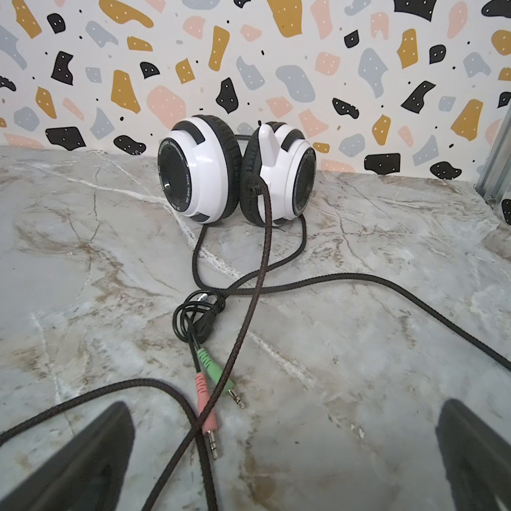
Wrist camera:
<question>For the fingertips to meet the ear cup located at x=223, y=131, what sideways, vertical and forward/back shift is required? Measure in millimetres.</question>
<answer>55 mm to the left, then 37 mm up, then 244 mm forward</answer>
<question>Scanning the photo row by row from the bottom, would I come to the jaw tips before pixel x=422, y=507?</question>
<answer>no</answer>
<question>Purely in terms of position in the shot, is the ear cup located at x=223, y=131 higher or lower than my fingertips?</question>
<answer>higher</answer>
